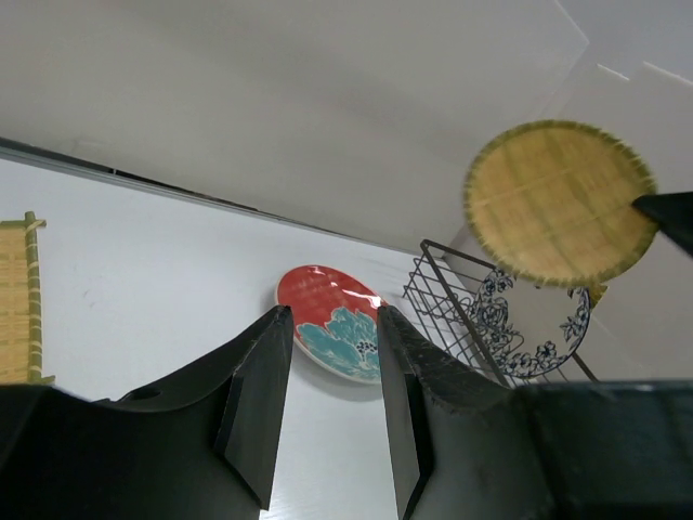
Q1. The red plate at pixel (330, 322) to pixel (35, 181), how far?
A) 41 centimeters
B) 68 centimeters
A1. A

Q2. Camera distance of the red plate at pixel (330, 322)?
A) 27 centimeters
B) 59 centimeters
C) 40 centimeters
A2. B

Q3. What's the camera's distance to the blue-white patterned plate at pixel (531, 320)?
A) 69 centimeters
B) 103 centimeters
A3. A

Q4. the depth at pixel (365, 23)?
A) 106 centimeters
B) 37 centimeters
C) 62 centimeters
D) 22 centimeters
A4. C

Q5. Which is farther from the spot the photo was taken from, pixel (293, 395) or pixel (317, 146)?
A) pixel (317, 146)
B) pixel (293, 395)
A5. A

